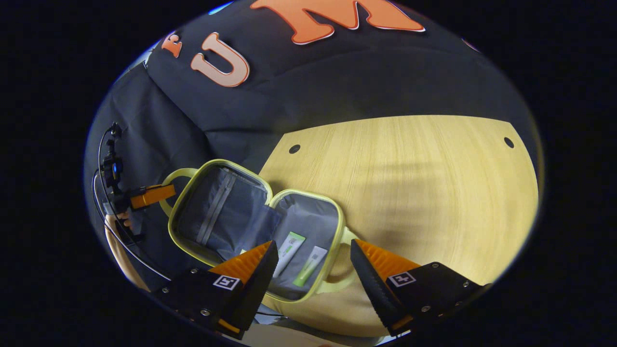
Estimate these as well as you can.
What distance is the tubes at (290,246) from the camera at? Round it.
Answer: 34 cm
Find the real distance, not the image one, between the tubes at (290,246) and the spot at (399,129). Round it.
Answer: 52 cm
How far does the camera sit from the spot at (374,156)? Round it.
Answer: 43 cm
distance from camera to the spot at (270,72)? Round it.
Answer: 39 cm
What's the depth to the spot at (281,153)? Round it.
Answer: 68 cm
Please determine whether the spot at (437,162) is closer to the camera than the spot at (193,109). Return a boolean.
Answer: True
